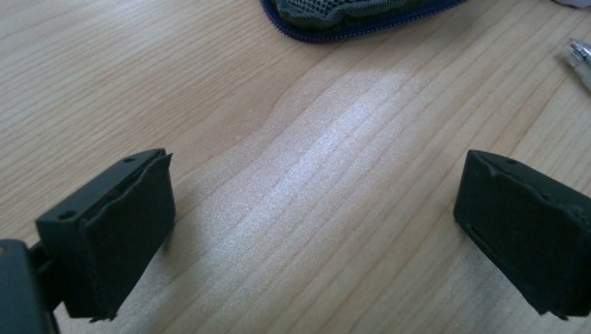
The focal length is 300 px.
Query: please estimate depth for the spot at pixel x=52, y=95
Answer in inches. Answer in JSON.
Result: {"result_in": 4.5}
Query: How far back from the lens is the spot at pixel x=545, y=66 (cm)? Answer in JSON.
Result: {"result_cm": 12.4}
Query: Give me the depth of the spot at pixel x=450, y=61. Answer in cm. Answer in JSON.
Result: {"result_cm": 12.4}
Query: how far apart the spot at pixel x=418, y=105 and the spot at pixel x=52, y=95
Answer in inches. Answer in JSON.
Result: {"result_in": 5.5}
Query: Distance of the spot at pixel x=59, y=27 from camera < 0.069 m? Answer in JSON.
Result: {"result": false}
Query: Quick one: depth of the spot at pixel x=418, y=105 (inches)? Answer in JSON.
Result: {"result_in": 4.5}
